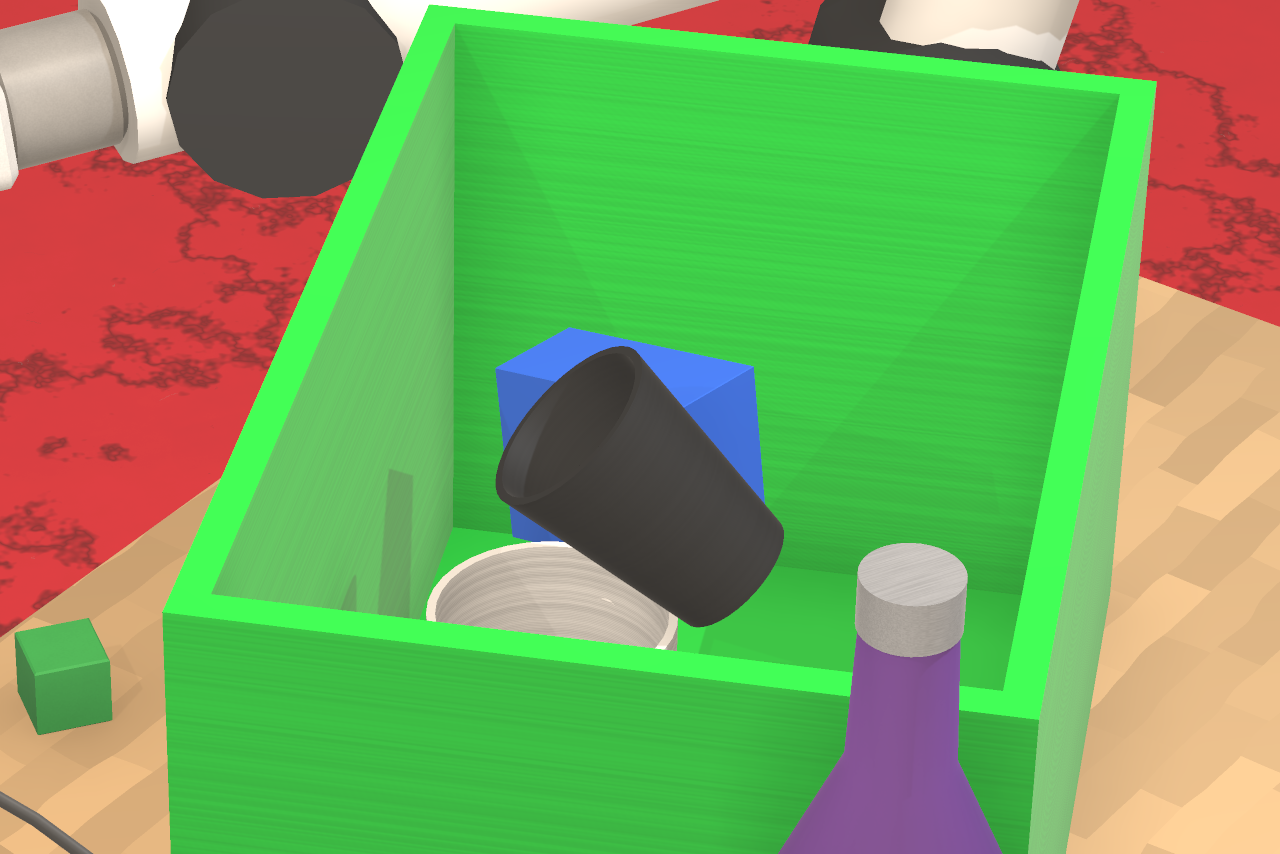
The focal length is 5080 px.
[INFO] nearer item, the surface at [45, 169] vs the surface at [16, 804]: surface at [16, 804]
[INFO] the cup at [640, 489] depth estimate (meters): 1.63
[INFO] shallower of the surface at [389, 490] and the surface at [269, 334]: surface at [389, 490]
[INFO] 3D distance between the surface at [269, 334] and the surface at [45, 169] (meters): 0.28
